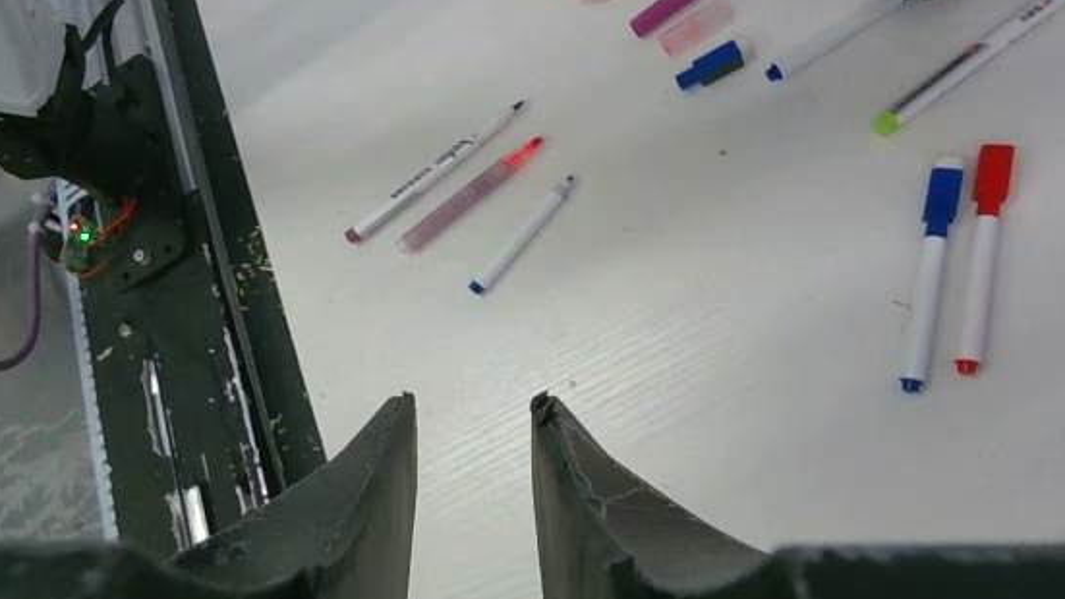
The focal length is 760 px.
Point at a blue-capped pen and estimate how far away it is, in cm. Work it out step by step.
Position in the image: (949, 172)
Endpoints: (907, 390), (951, 156)
Apparent span = √((951 − 907)² + (390 − 156)²) = 238 px
Physical span ≈ 11.1 cm
Distance from the camera = focal length × physical span ÷ apparent span = 760 × 11.1 ÷ 238 = 35.4 cm
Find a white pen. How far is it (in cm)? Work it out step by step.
Position in the image: (472, 143)
Endpoints: (348, 241), (521, 101)
Apparent span = √((521 − 348)² + (241 − 101)²) = 223 px
Physical span ≈ 13.5 cm
Distance from the camera = focal length × physical span ÷ apparent span = 760 × 13.5 ÷ 223 = 46.0 cm
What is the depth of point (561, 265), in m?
0.414
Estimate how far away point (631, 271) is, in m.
0.398
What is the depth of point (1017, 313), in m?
0.324
